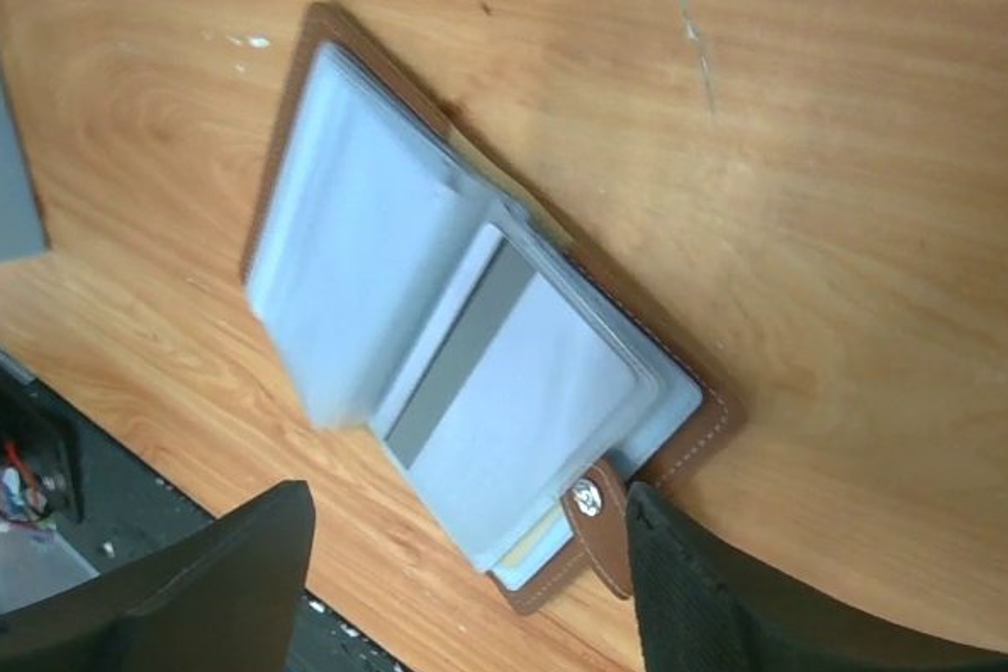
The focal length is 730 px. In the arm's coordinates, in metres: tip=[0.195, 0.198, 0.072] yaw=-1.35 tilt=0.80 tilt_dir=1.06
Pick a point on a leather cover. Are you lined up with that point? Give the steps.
Leather cover: at (689, 457)
Where the gripper would land if lowered vertically: (574, 432)
Error right in the picture ≈ 0.026 m
Error up in the picture ≈ -0.002 m
Picture right, in the arm's axes = (cos(yaw), sin(yaw)) = (cos(-1.35), sin(-1.35)) = (0.219, -0.976)
Picture up, in the arm's axes = (-sin(yaw), cos(yaw)) = (0.976, 0.219)
Move = error right × picture right + error up × picture up = 0.026 × (0.219, -0.976) + (-0.002) × (0.976, 0.219) = (0.004, -0.026) m
Target = tip + move = (0.195, 0.198) + (0.004, -0.026) = (0.199, 0.172) m
Distance to move = √(0.004² + (-0.026)²) = 0.026 m
Lined up (within 0.02 m)? 0.026 ≥ 0.02, so no
